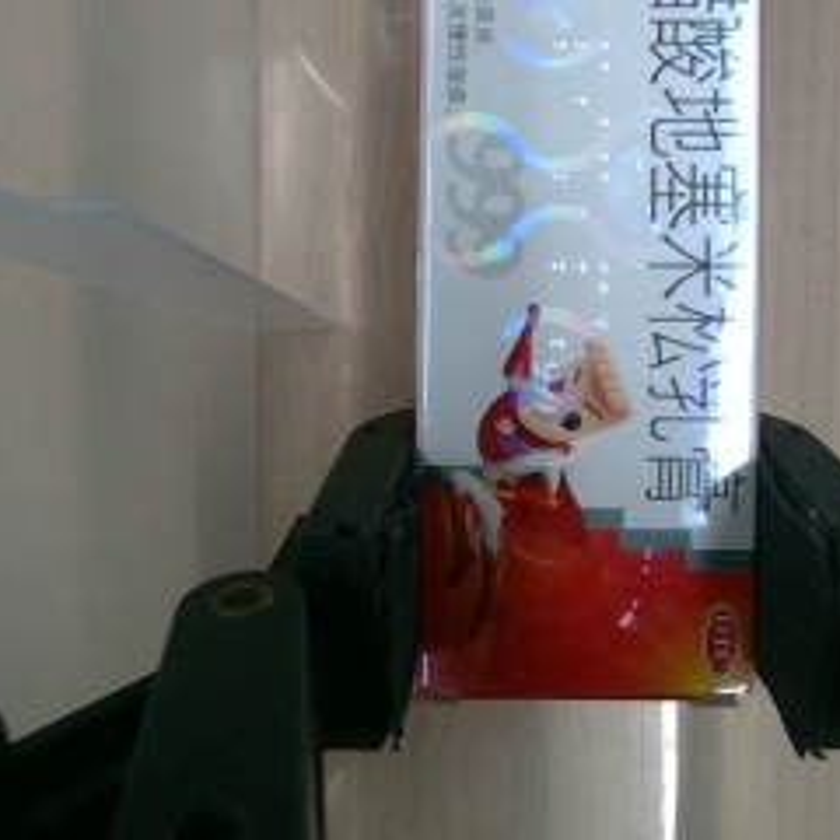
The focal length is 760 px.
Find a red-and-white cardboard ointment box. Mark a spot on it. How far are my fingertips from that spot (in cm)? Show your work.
Where the fingertips would meet: at (570, 463), depth ~ 11.2 cm
Red-and-white cardboard ointment box: at (589, 96), depth ~ 8.9 cm
Forward = object depth - fingertip depth = 8.9 - 11.2 = -2.3 cm
Right of the fingertips ~ 0.1 cm
Down from the fingertips ~ -4.4 cm
Total distance = sqrt(forward**2 + right**2 + down**2) = sqrt((-2.3)**2 + 0.1**2 + (-4.4)**2) = 5.0 cm
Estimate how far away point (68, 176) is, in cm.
15.1
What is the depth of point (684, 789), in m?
0.157
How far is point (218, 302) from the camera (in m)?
0.152
